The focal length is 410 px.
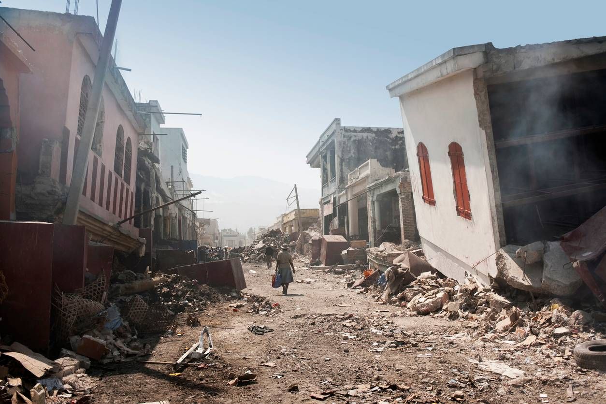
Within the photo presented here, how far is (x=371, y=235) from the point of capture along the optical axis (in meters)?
21.3

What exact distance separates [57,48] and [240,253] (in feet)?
73.4

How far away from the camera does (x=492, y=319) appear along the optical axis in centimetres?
650

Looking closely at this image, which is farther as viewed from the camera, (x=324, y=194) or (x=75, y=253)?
(x=324, y=194)

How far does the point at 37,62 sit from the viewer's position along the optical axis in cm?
847

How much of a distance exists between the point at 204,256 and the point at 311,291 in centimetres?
1140

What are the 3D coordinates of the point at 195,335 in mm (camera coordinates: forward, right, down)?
(6594, -1725, 2136)

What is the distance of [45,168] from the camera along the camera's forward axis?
7688 mm

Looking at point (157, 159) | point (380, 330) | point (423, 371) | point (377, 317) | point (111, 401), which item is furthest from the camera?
point (157, 159)

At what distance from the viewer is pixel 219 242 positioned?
7050cm

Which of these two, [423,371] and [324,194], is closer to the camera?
[423,371]

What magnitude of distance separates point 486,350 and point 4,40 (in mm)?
8404

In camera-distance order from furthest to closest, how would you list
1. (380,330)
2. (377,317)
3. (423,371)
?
(377,317) > (380,330) > (423,371)

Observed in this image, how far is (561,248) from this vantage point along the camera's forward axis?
6.12m

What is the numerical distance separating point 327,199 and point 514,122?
21.2 meters

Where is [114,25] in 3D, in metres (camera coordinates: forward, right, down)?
(7.79, -3.56, -3.35)

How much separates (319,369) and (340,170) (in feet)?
71.7

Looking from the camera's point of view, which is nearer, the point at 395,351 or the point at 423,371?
the point at 423,371

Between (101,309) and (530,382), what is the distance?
18.4ft

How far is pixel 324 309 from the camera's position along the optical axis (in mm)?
9180

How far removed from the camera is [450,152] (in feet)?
30.2

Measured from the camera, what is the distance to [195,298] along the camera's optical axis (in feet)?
30.4

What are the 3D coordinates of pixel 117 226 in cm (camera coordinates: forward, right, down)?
(1002, -452, 59)
